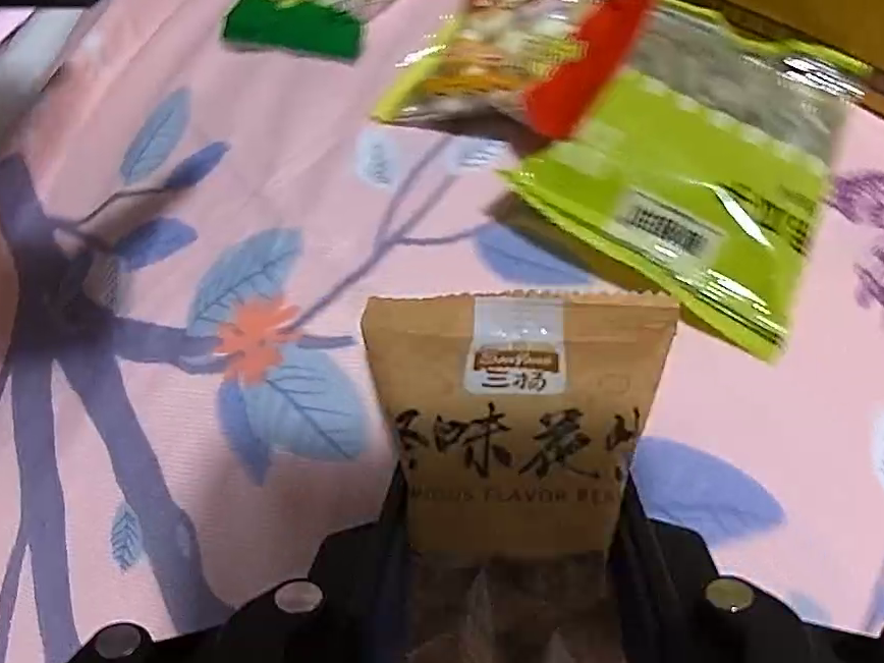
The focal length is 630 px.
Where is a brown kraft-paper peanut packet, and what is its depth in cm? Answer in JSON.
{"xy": [513, 400], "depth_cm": 9.1}
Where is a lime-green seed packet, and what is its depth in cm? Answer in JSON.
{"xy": [677, 188], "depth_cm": 14.9}
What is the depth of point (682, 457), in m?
0.135
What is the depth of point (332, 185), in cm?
18.1
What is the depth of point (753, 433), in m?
0.135
